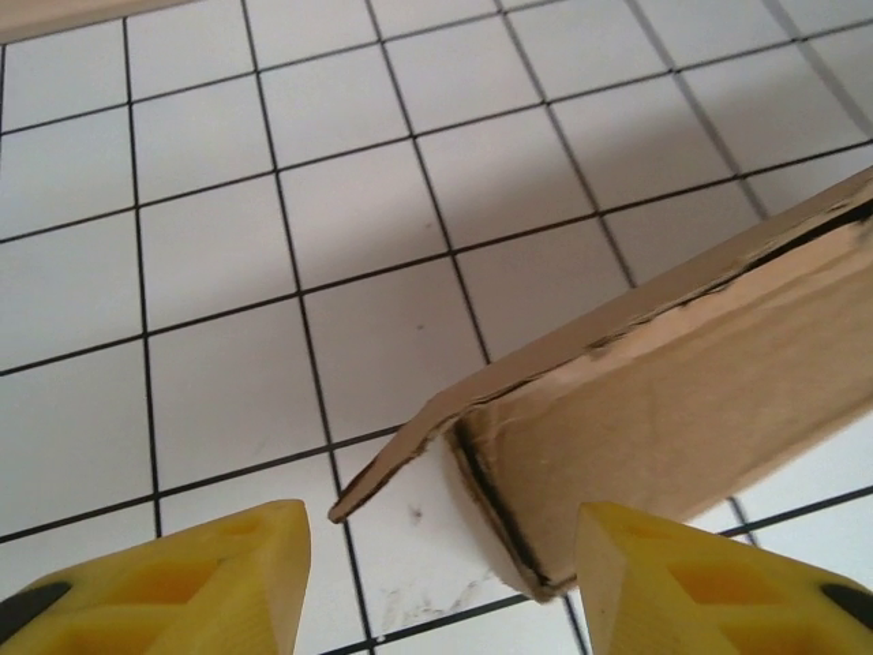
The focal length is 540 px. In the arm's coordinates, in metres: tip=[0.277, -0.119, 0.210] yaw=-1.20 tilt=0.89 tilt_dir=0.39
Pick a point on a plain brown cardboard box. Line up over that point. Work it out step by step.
Plain brown cardboard box: pixel (674, 395)
Spot straight below the gripper: (447, 558)
Gap right in the image ≈ 0.063 m
Gap up in the image ≈ 0.037 m
Image right, in the arm's axes = (cos(yaw), sin(yaw)) = (cos(-1.20), sin(-1.20)) = (0.362, -0.932)
Image up, in the arm's axes = (-sin(yaw), cos(yaw)) = (0.932, 0.362)
Move = gap right × image right + gap up × image up = 0.063 × (0.362, -0.932) + 0.037 × (0.932, 0.362) = (0.057, -0.045) m
Goal = tip + move = (0.277, -0.119) + (0.057, -0.045) = (0.334, -0.164) m
Length of the move = √(0.057² + (-0.045)²) = 0.073 m
Lined up to begin with (within 0.02 m)? 0.073 ≥ 0.02, so no
